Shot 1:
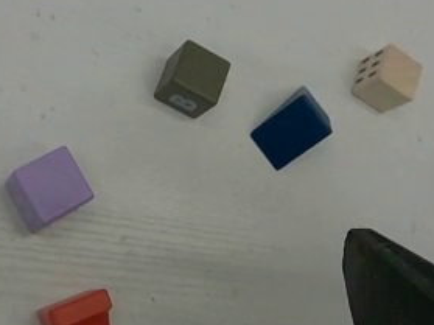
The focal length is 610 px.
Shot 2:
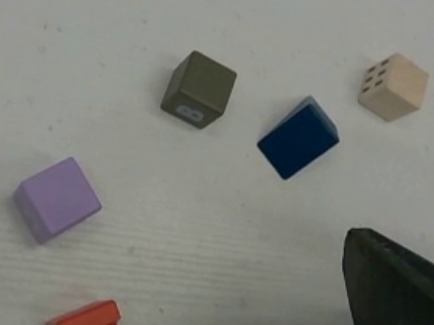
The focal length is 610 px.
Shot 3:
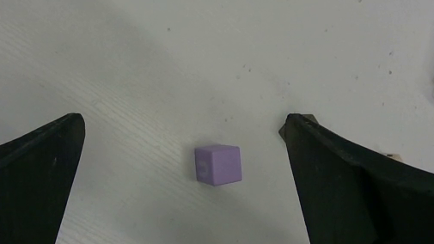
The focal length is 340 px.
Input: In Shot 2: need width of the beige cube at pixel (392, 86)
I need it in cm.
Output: About 4.3 centimetres.
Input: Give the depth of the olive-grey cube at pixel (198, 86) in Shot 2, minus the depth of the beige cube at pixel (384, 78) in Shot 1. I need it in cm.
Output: -5.5 centimetres.
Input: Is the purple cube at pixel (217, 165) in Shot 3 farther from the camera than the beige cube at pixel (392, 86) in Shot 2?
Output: No.
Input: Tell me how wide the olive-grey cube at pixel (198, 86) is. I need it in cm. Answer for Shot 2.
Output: About 3.4 centimetres.
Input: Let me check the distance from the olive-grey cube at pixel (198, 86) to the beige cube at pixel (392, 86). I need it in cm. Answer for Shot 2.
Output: About 13.7 centimetres.
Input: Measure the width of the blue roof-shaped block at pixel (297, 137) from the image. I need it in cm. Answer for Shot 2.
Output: About 3.1 centimetres.
